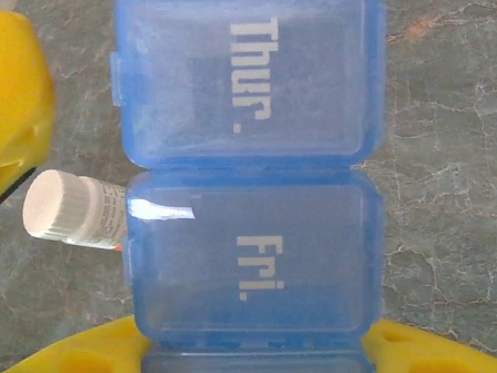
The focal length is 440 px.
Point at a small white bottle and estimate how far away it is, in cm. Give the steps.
Location: (76, 213)
Opposite edges: (69, 244), (82, 176)
Size in the image = sqrt((82 - 69)^2 + (244 - 176)^2) = 69 px
Real size ≈ 4.2 cm
Depth = focal length * real size / size in the image = 440 * 4.2 / 69 = 26.8 cm
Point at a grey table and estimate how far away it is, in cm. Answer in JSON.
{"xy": [486, 131], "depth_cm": 21.3}
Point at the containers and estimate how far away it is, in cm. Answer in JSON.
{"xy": [254, 222], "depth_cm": 6.7}
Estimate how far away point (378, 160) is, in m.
0.239
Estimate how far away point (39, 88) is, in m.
0.071
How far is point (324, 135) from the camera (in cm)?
6.4
